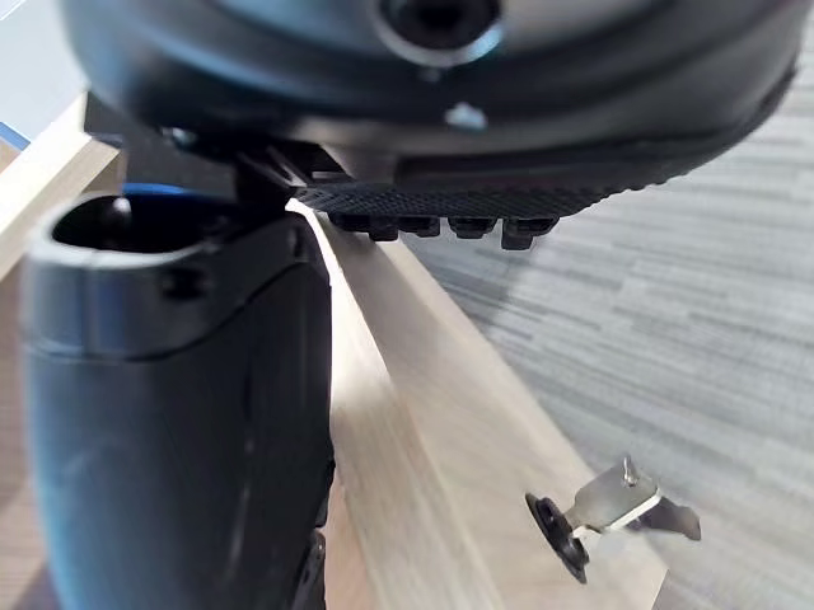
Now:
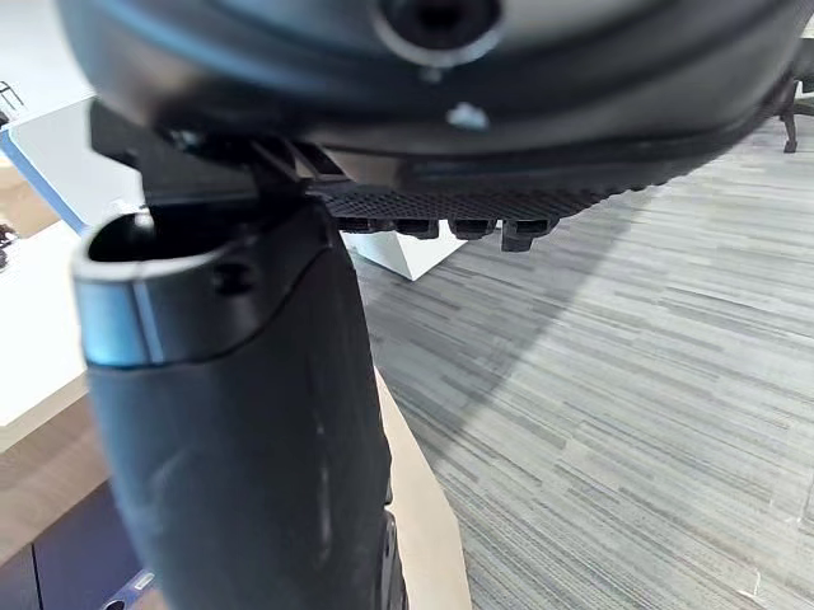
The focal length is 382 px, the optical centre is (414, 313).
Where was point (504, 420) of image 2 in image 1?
[550, 274]
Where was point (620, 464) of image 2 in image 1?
[691, 290]
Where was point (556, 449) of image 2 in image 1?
[613, 290]
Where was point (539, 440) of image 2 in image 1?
[593, 285]
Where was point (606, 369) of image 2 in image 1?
[663, 191]
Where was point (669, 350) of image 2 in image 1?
[741, 151]
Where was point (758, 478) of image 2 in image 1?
out of view
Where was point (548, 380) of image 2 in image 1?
[595, 221]
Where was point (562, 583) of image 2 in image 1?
[637, 418]
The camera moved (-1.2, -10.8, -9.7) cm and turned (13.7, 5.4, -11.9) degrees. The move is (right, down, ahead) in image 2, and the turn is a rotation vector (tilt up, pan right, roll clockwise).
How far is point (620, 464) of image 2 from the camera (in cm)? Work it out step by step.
Same point in image 1: (691, 290)
Lens distortion: small
With the camera's turn undone = (691, 290) rotated by (-13.7, -5.4, 11.9) degrees = (637, 433)
Parallax in y = 433 − 464 = -31 px
Pixels from centre = 433 − 313 = 120 px
Depth = (focal length × move down − pixels from centre × move ahead) / parallax = (382 × (-10.8) − 120 × (-9.7)) / (-31) = (-4125.6 − (-1164)) / (-31) = -2961.6 / (-31) = 95.5 cm
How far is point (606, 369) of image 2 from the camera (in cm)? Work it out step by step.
Same point in image 1: (663, 191)
Lens distortion: small
With the camera's turn undone = (663, 191) rotated by (-13.7, -5.4, 11.9) degrees = (617, 335)
Parallax in y = 335 − 369 = -34 px
Pixels from centre = 335 − 313 = 22 px
Depth = (focal length × move down − pixels from centre × move ahead) / parallax = (382 × (-10.8) − 22 × (-9.7)) / (-34) = (-4125.6 − (-213.4)) / (-34) = -3912.2 / (-34) = 115.1 cm
